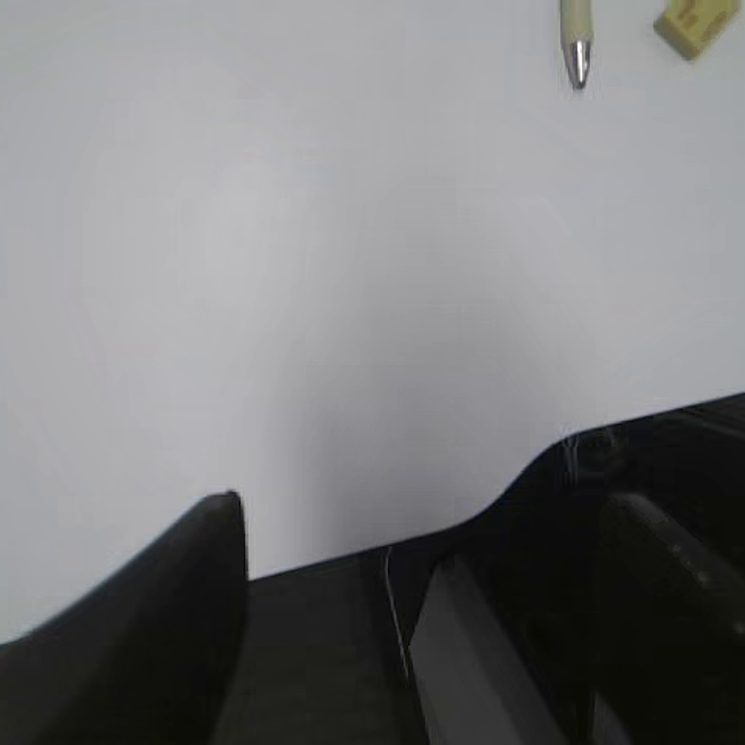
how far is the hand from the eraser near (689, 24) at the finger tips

256 millimetres.

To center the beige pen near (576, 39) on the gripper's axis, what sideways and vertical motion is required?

62 millimetres right, 76 millimetres up.

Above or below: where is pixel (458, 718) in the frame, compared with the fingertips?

Below.

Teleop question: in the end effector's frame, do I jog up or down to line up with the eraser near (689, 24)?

Up.

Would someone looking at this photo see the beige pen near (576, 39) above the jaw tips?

Yes.

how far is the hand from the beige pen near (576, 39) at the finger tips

237 millimetres.

